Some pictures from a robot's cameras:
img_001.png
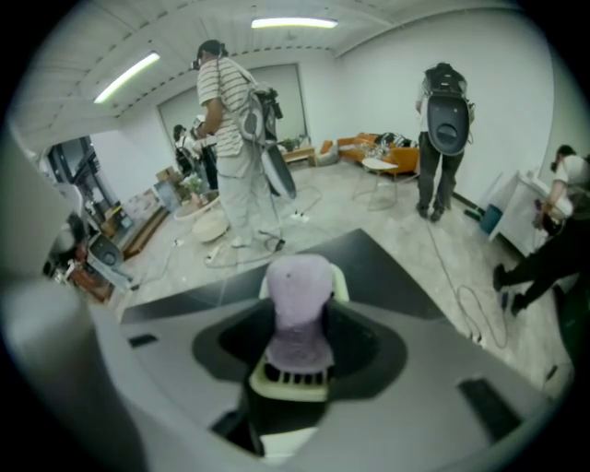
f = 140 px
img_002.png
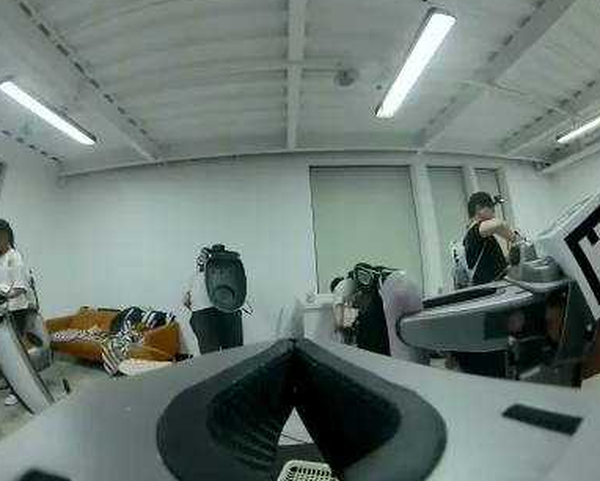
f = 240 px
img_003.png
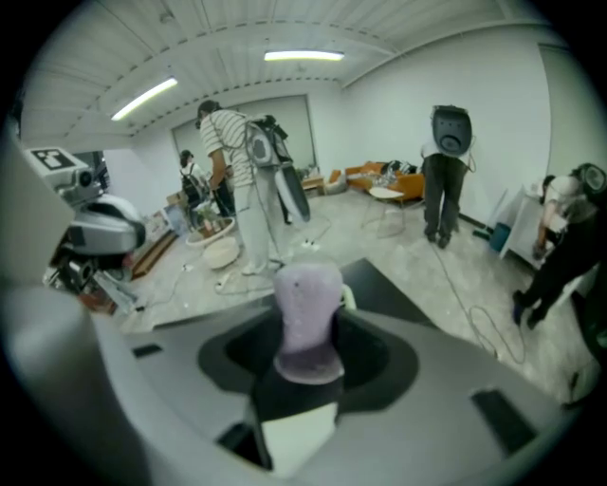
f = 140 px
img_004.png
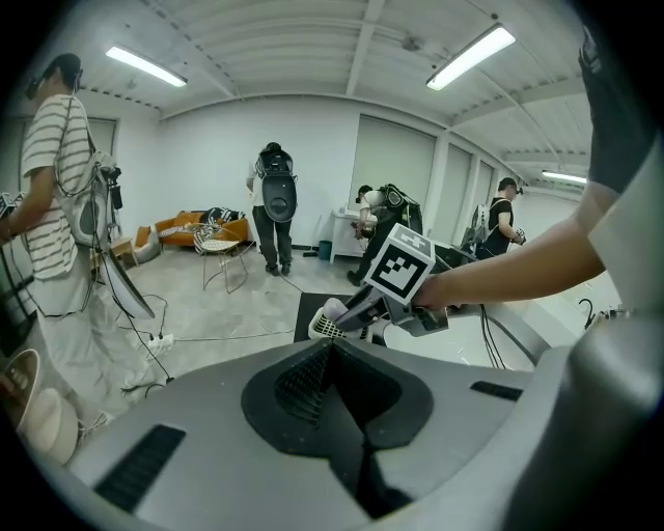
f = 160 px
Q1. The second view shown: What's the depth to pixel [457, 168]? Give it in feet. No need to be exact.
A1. 12 ft

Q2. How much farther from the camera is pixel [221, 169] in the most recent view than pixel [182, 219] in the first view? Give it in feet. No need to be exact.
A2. 3 ft

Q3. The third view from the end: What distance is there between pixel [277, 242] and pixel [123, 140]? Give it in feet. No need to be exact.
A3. 9 ft

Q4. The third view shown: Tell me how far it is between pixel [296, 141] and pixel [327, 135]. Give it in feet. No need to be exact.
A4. 3 ft

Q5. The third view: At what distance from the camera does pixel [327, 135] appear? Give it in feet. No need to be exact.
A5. 11 ft

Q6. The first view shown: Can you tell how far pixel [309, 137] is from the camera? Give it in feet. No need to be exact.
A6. 11 ft

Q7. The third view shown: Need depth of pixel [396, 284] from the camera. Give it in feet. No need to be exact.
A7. 3 ft

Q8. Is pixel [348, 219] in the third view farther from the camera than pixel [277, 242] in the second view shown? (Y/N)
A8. N

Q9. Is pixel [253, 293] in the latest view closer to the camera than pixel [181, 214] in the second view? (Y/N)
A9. Y

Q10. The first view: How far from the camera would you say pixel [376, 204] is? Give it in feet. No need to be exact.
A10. 5 ft

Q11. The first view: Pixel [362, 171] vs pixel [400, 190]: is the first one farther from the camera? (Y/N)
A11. Y

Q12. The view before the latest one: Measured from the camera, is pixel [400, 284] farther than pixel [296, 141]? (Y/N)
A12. N

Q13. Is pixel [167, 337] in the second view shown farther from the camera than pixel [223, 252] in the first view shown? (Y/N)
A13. Y

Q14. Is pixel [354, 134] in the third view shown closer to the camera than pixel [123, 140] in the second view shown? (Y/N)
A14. N

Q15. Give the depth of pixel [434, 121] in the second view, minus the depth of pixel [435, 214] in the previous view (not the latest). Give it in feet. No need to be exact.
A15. 5 ft

